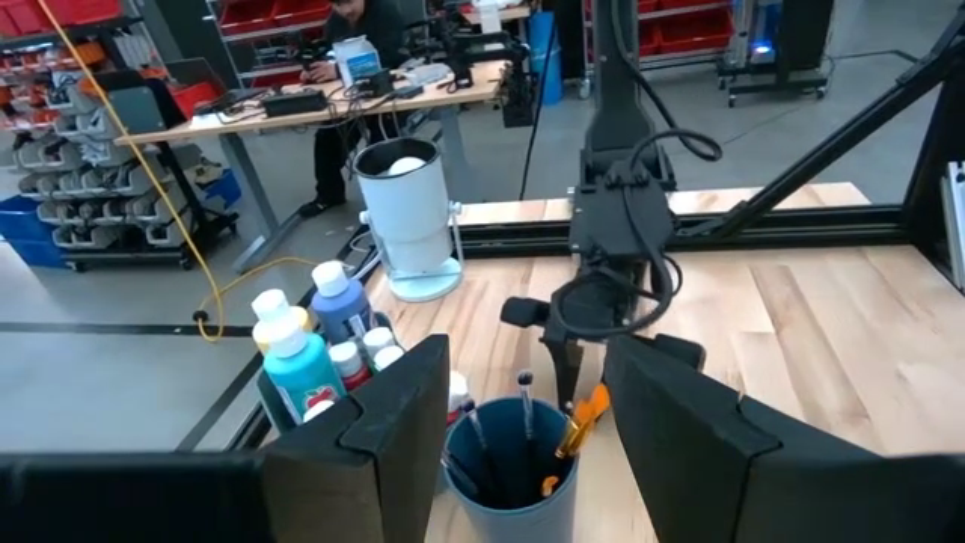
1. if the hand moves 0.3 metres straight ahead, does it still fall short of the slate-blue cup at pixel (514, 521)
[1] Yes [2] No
2
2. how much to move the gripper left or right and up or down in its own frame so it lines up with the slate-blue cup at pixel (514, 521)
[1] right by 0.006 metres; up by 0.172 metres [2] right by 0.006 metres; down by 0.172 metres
2
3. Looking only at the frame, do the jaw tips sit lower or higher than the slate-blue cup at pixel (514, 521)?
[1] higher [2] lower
1
